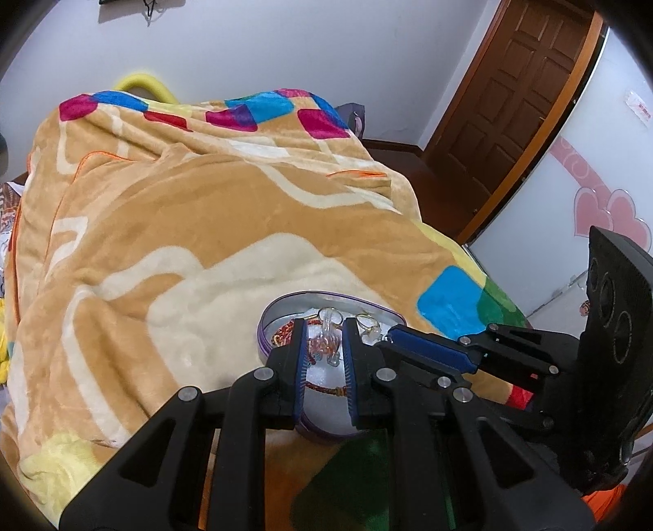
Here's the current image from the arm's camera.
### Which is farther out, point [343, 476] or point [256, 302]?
Point [256, 302]

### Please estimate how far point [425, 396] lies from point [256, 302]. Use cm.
14.6 centimetres

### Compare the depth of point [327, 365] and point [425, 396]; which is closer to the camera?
Point [425, 396]

